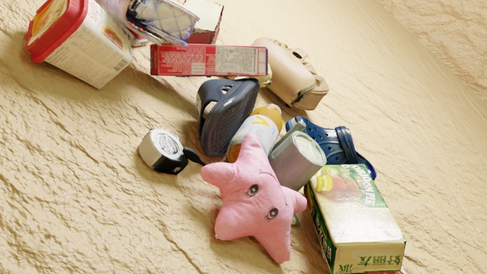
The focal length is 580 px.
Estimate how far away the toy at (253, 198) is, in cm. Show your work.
Edges: (211, 163), (288, 260)
Actual span ≈ 18.7 cm
Span in pixels = √((288 - 211)² + (260 - 163)²) = 124 px
Depth = focal length × actual span / span in pixels = 580 × 18.7 / 124 = 87.5 cm
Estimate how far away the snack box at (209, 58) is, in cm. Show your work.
Edges: (150, 59), (267, 62)
Actual span ≈ 20.9 cm
Span in pixels = √((267 - 150)² + (62 - 59)²) = 117 px
Depth = focal length × actual span / span in pixels = 580 × 20.9 / 117 = 103.6 cm
